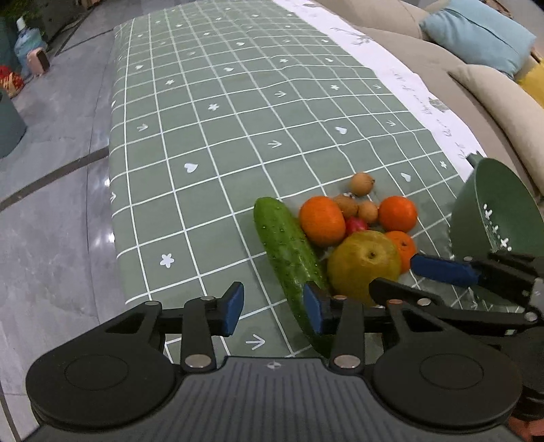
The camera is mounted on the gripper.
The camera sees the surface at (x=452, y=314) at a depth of 3.6 in.
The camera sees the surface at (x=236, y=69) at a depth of 13.9 in.
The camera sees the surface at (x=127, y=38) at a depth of 16.0 in.
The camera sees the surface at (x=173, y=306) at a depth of 7.9 in.
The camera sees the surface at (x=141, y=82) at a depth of 12.8 in.
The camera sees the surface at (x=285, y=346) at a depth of 7.8 in.
